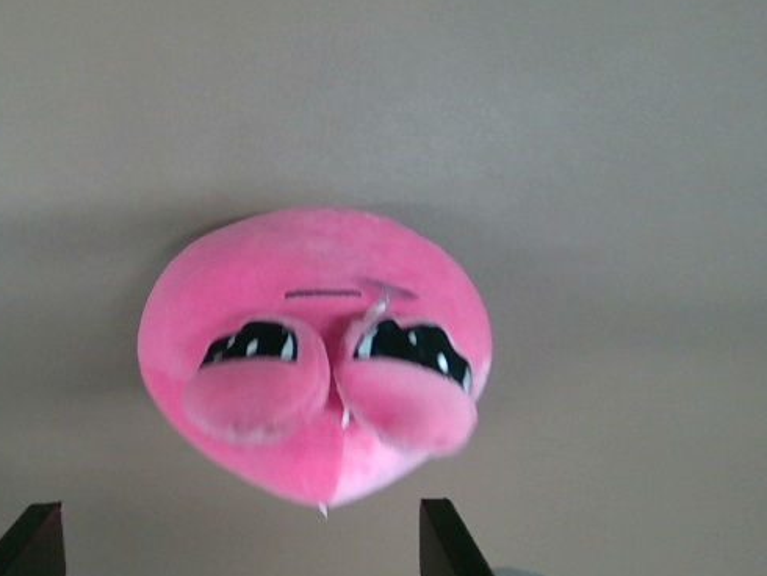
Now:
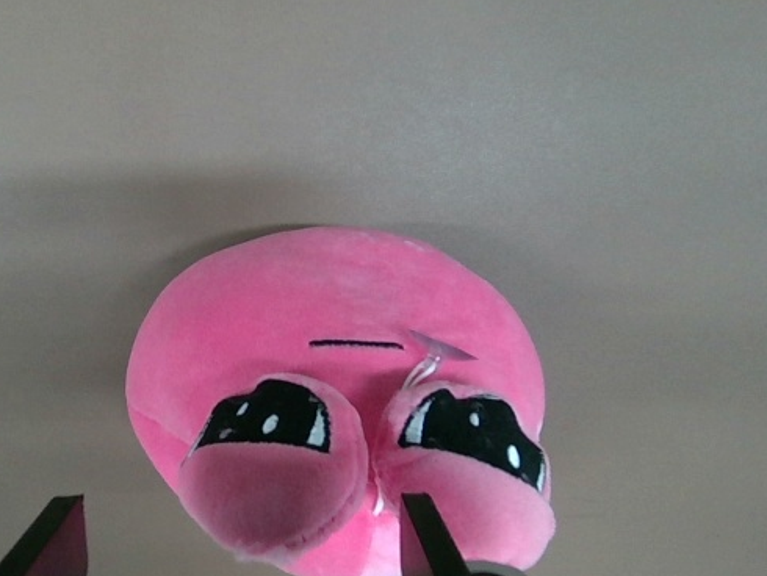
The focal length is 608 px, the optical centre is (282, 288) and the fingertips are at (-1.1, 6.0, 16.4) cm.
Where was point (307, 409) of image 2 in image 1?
[280, 335]
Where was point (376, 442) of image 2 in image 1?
[336, 358]
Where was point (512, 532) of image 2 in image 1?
[439, 415]
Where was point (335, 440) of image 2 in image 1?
[302, 354]
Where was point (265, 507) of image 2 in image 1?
[248, 400]
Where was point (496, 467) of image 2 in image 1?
[424, 370]
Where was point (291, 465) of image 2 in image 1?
[268, 372]
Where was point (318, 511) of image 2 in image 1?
[289, 401]
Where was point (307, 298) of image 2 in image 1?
[282, 261]
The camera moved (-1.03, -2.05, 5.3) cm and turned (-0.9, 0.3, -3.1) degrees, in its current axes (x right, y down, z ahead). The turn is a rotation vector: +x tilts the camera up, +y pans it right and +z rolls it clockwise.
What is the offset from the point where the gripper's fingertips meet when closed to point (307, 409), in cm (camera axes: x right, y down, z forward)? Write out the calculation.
Match in image 1: (280, 335)
Lens distortion: small
With the camera's turn undone = (280, 335) rotated by (0.9, -0.3, 3.1) degrees = (275, 325)
Disparity in y = 325 - 409 = -84 px
Pixels from centre = 325 - 288 = 37 px
Depth = (focal length * move down - pixels from centre * move ahead) / disparity = (608 * (-2.05) - 37 * 5.3) / (-84) = (-1246.4 - 196.1) / (-84) = -1442.5 / (-84) = 17.2 cm
Right of the camera = (x - centre x) * depth / focal length = (307 - 282) * 17.2 / 608 = 0.7 cm
Down from the camera = (y - centre y) * depth / focal length = (409 - 288) * 17.2 / 608 = 3.4 cm
From the fingertips = (right, down, depth) - fingertips = (0.7, 3.4, 17.2) - (-1.1, 6.0, 16.4) = (1.8, -2.6, 0.8) cm
Is that point where the fingertips would close? no
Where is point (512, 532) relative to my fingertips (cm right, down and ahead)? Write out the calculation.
Match in image 1: (439, 415)
Lens distortion: small
With the camera's turn undone = (439, 415) rotated by (0.9, -0.3, 3.1) degrees = (428, 413)
Disparity in y = 413 - 532 = -119 px
Pixels from centre = 413 - 288 = 125 px
Depth = (focal length * move down - pixels from centre * move ahead) / disparity = (608 * (-2.05) - 125 * 5.3) / (-119) = (-1246.4 - 662.5) / (-119) = -1908.9 / (-119) = 16.0 cm
Right of the camera = (x - centre x) * depth / focal length = (512 - 282) * 16.0 / 608 = 6.1 cm
Down from the camera = (y - centre y) * depth / focal length = (532 - 288) * 16.0 / 608 = 6.4 cm
From the fingertips = (right, down, depth) - fingertips = (6.1, 6.4, 16.0) - (-1.1, 6.0, 16.4) = (7.2, 0.4, -0.4) cm
Is that point where the fingertips would close? no
